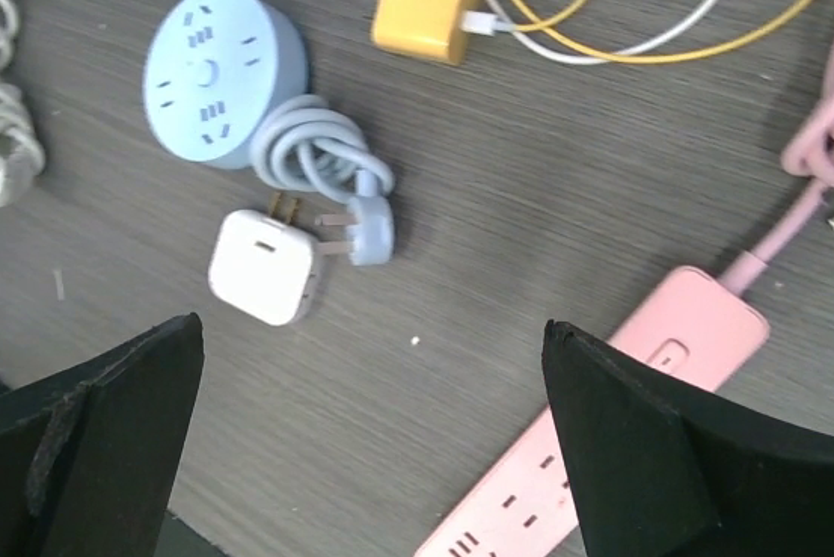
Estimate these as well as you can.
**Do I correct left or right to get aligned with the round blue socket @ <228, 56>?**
left

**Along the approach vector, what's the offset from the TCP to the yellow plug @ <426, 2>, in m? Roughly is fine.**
0.20

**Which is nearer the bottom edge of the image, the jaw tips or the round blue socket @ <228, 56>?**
The jaw tips.

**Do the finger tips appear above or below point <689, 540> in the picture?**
Above.

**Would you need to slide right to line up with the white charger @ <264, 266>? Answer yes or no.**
No.

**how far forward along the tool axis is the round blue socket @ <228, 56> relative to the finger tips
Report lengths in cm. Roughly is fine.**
21

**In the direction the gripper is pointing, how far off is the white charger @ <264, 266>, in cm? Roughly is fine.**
13

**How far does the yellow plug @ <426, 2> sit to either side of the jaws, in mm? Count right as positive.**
24

